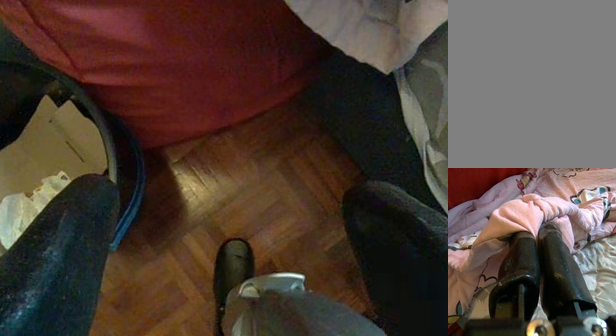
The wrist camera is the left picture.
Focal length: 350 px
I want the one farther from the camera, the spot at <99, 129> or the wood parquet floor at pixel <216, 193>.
wood parquet floor at pixel <216, 193>
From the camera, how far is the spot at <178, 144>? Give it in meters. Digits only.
0.642
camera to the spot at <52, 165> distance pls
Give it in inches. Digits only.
19.1
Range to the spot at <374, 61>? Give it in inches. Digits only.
13.4
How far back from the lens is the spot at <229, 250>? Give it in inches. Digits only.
23.7
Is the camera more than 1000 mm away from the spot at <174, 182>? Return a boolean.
False
